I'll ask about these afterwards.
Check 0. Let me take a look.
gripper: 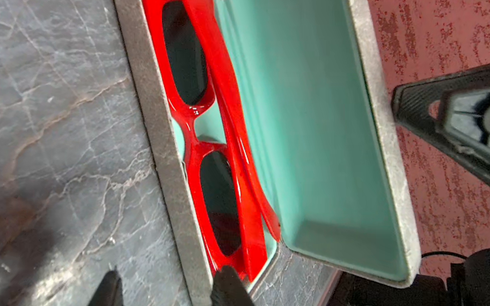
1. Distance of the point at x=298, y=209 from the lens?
Around 8.0 inches
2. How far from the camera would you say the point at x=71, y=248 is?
Around 4.4 inches
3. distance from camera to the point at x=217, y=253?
Around 6.5 inches
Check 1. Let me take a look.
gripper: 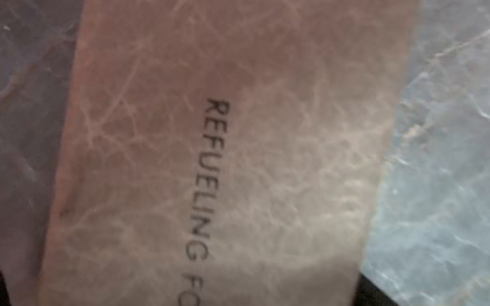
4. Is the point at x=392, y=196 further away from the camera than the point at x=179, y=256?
Yes
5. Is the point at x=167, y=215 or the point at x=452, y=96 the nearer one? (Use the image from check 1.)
The point at x=167, y=215
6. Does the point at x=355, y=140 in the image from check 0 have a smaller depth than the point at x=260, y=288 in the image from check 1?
No
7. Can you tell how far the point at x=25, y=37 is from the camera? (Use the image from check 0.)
Around 3.8 inches
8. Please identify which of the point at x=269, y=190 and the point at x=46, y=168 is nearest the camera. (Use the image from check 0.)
The point at x=46, y=168
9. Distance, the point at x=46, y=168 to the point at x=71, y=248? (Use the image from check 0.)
Around 1.1 inches
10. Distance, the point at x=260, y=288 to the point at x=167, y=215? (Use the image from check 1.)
Around 0.9 inches
